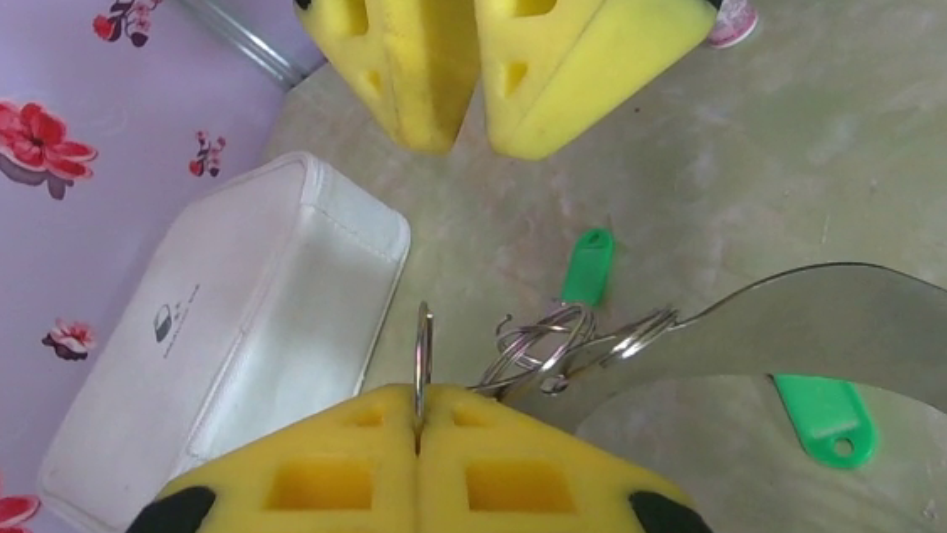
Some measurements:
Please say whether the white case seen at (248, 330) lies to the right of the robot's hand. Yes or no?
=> No
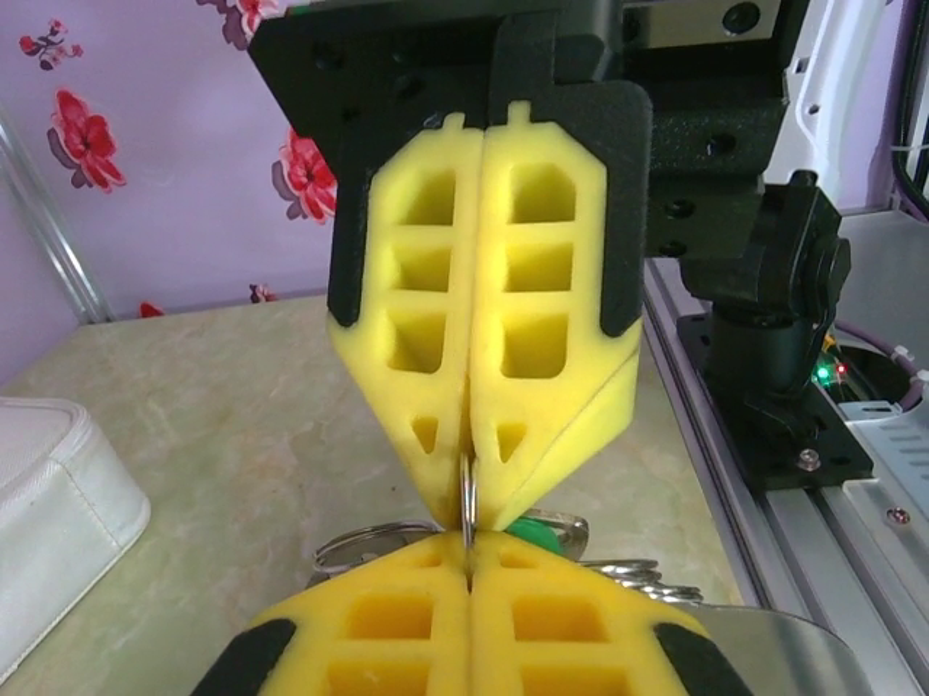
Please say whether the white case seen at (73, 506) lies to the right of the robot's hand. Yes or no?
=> No
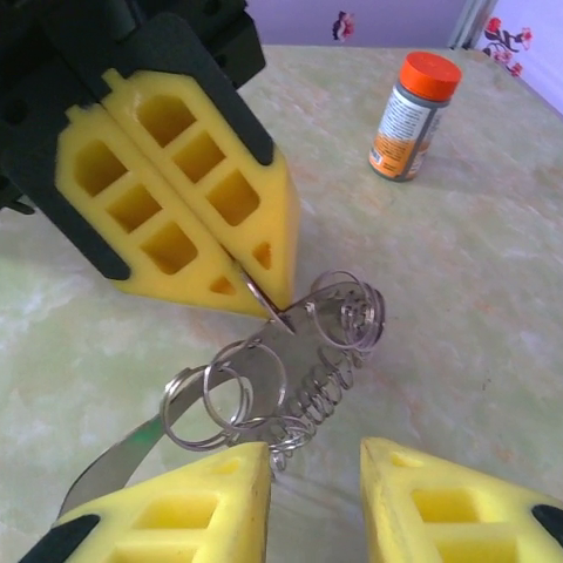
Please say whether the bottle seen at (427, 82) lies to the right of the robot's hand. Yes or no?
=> Yes
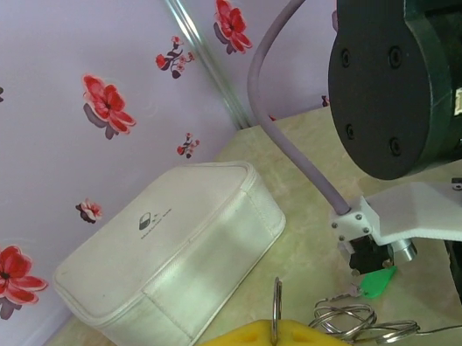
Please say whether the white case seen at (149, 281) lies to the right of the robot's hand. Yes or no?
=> No
